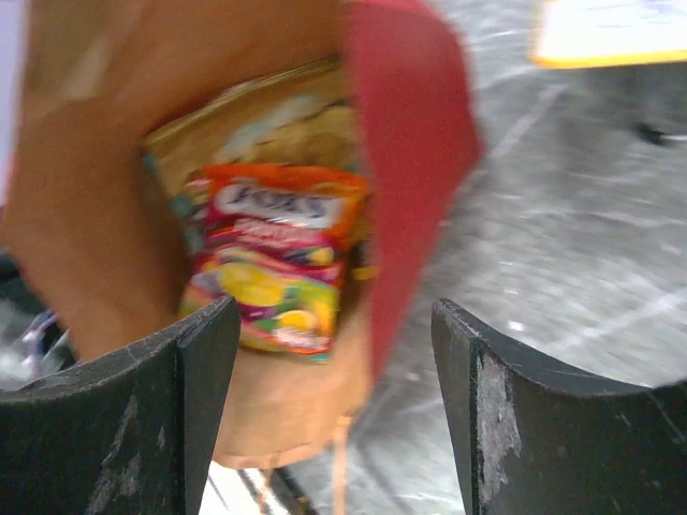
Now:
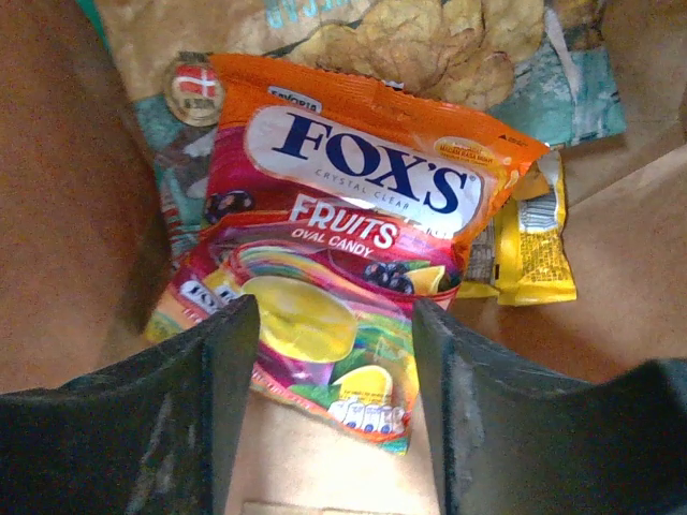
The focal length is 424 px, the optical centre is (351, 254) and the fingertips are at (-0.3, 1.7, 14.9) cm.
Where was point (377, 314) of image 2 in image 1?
[296, 278]
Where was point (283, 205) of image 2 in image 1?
[236, 226]
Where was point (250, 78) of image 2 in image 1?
[219, 174]
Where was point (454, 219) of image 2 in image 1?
[326, 220]
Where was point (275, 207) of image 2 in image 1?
[231, 227]
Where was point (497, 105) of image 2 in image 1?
[347, 164]
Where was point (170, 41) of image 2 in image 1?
[184, 167]
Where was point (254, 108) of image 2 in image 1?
[221, 187]
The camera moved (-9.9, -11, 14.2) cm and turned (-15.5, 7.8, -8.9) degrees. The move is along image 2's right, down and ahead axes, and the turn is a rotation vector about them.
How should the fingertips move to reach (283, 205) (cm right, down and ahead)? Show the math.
Match in image 1: (236, 226)
Lens distortion: small
With the camera's turn undone = (236, 226) rotated by (15.5, -7.8, 8.9) degrees = (177, 77)
Parallax in y = 77 - 205 = -128 px
Pixels from centre = 77 - 254 = -177 px
Depth = (focal length · move down - pixels from centre · move ahead) / parallax = (424 · (-11) - (-177) · 14.2) / (-128) = (-4664 - (-2513.4)) / (-128) = -2150.6 / (-128) = 16.8 cm
Right of the camera = (x - centre x) · depth / focal length = (283 - 351) · 16.8 / 424 = -2.7 cm
Down from the camera = (y - centre y) · depth / focal length = (205 - 254) · 16.8 / 424 = -1.9 cm
Offset = (right, down, depth) - fingertips = (-2.7, -1.9, 16.8) - (-0.3, 1.7, 14.9) = (-2.4, -3.6, 1.9) cm
Between the fingers? no
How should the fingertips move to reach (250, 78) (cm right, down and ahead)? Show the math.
Match in image 1: (219, 174)
Lens distortion: small
With the camera's turn undone = (219, 174) rotated by (15.5, -7.8, 8.9) degrees = (161, 8)
Parallax in x = 161 - 250 = -89 px
Pixels from centre = 161 - 351 = -190 px
Depth = (focal length · move right - pixels from centre · move ahead) / parallax = (424 · (-9.9) - (-190) · 14.2) / (-89) = (-4197.6 - (-2698)) / (-89) = -1499.6 / (-89) = 16.8 cm
Right of the camera = (x - centre x) · depth / focal length = (250 - 351) · 16.8 / 424 = -4.0 cm
Down from the camera = (y - centre y) · depth / focal length = (78 - 254) · 16.8 / 424 = -7.0 cm
Offset = (right, down, depth) - fingertips = (-4.0, -7.0, 16.8) - (-0.3, 1.7, 14.9) = (-3.7, -8.7, 1.9) cm
Between the fingers? no
